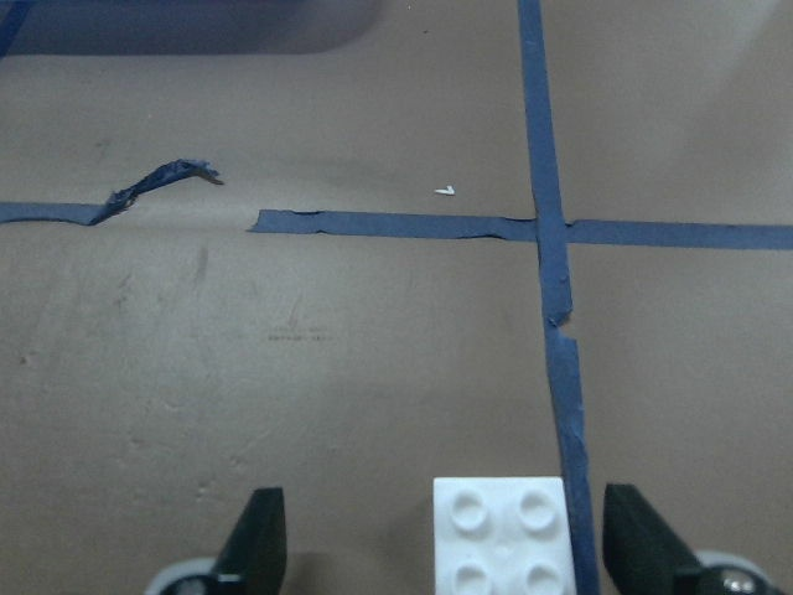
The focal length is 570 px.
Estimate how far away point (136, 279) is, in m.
0.19
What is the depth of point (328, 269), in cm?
19.4
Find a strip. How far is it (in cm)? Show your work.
Position in the image: (274, 222)
Edge pixels: (258, 220), (534, 230)
Size in pixels = √((534 − 258)² + (230 − 220)²) = 276 px
Physical size ≈ 9.8 cm
Depth = focal length × physical size ÷ size in pixels = 570 × 9.8 ÷ 276 = 20.2 cm
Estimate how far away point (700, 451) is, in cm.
16.1
